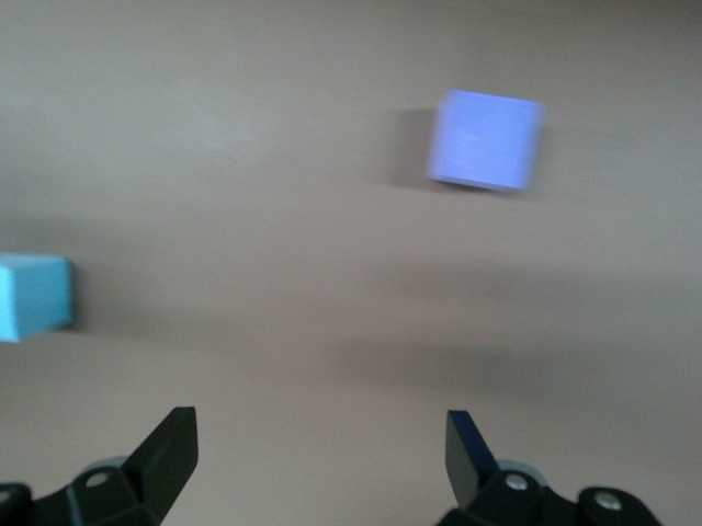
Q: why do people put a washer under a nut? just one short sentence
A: a washer spreads the load so the nut doesn't dig into or damage the surface.
Q: Please identify which of the purple block at (485, 140) and pixel (40, 397) is nearest the camera.
A: The purple block at (485, 140).
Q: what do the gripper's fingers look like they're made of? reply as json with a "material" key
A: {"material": "black plastic or metal"}
Q: Need the closer of pixel (253, 419) and pixel (403, 80) to the camera.
A: Pixel (403, 80).
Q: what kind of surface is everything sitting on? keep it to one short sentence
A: it's a plain, smooth greyish-beige surface with soft shadows on it.
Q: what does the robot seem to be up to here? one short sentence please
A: it looks like the open gripper is moving around to pick up or sort some blocks.
